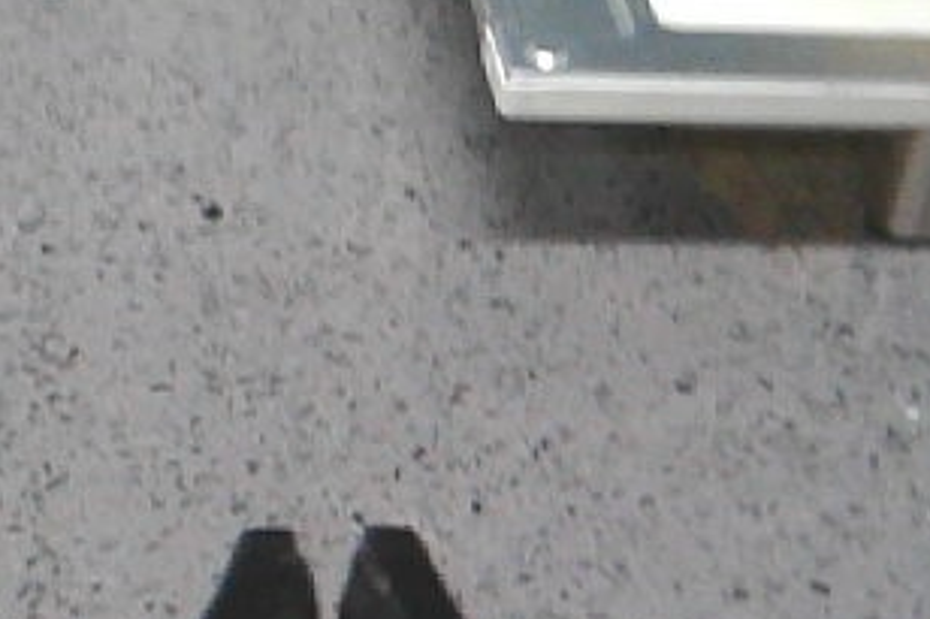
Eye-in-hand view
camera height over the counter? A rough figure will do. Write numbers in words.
fifteen centimetres
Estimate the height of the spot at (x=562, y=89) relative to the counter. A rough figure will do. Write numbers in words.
three centimetres
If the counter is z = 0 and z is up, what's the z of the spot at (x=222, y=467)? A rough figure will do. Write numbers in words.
zero centimetres
